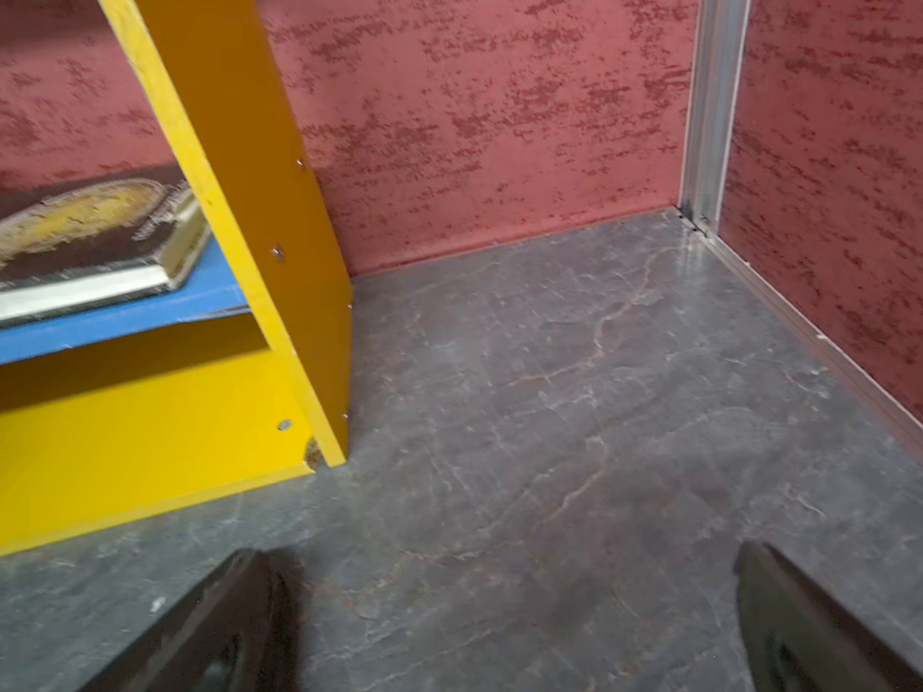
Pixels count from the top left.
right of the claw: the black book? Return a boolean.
False

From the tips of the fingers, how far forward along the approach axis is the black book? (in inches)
6.9 in.

